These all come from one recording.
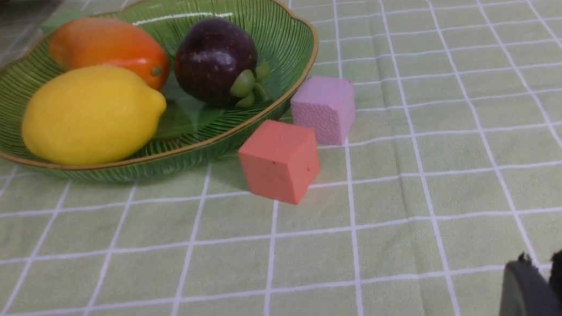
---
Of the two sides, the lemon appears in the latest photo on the left.
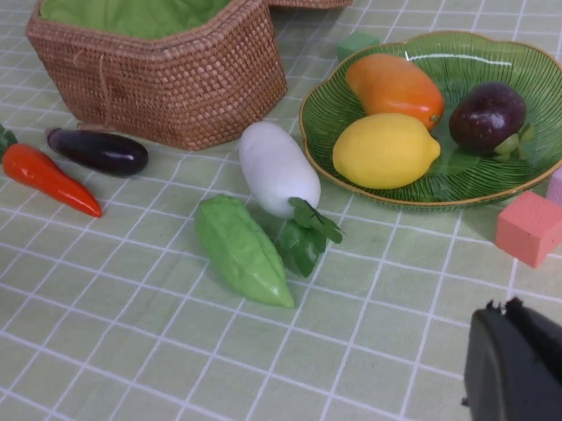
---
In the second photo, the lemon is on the right.
